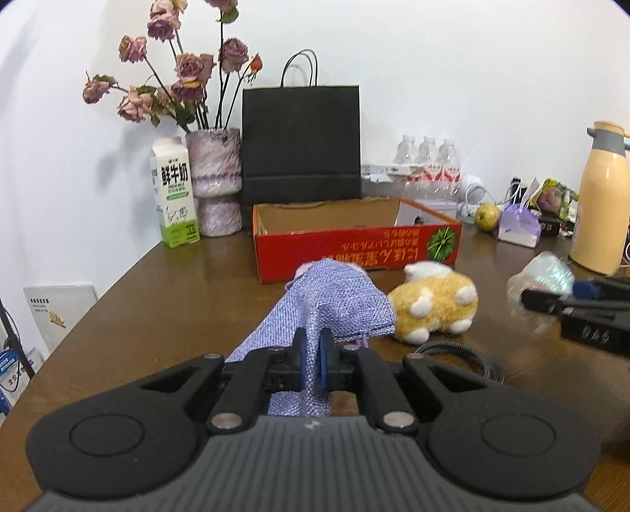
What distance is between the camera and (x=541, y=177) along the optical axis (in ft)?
2.526

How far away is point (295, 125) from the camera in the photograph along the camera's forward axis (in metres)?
0.573

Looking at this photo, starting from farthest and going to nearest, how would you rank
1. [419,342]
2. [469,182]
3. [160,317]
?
[469,182] > [160,317] > [419,342]

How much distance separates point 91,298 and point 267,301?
0.804 meters

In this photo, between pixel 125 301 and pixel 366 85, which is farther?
pixel 366 85

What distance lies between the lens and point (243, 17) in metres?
0.543

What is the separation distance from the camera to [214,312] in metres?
0.340

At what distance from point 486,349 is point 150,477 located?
0.303 metres

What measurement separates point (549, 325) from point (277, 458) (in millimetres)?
248

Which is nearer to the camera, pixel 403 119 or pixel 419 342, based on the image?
pixel 419 342

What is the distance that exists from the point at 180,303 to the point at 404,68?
0.759 m

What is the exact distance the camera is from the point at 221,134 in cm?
55.0

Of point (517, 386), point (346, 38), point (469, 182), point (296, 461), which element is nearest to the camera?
point (296, 461)

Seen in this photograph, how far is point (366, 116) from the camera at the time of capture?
0.678 meters

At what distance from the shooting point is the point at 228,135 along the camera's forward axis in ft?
1.851

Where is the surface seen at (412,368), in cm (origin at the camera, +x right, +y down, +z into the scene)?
(3.1, 3.3, 8.3)

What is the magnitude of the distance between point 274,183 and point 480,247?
457 millimetres

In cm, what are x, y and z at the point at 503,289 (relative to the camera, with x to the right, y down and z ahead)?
(27.9, 3.9, 36.5)

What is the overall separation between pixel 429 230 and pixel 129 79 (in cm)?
82.1

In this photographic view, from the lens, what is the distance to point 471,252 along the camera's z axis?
1.678 feet

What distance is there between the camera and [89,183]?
2.143 ft

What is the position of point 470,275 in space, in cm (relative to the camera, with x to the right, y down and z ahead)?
(24.9, 2.0, 41.8)

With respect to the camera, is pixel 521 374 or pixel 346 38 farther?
pixel 346 38
